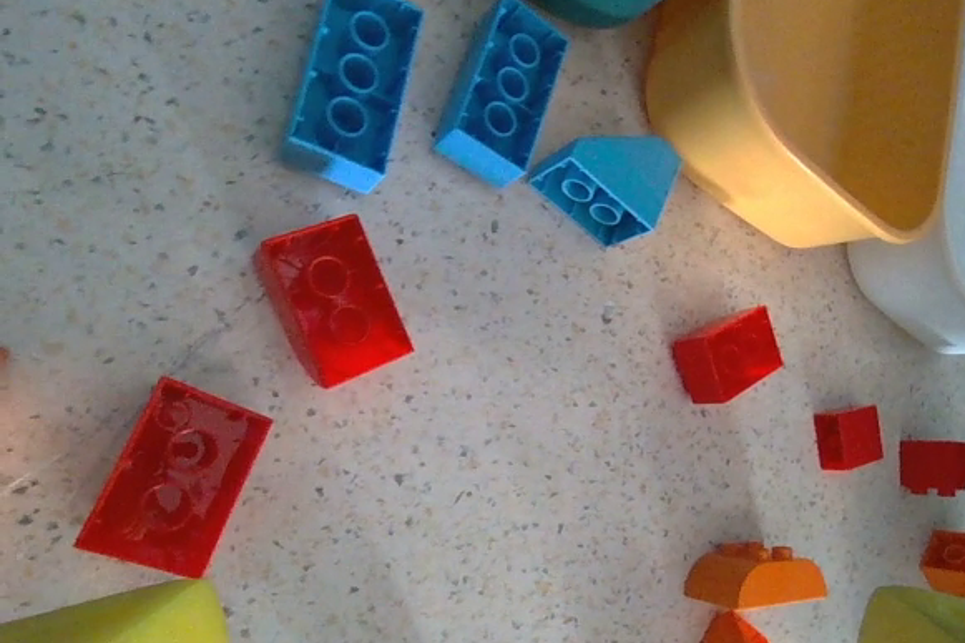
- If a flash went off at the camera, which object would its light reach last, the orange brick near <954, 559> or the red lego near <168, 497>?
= the orange brick
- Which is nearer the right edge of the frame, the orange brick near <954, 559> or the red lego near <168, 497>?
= the orange brick
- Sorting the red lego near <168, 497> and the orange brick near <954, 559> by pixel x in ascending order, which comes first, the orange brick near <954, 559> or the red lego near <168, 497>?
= the red lego
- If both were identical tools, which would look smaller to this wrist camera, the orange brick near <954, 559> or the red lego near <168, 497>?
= the orange brick
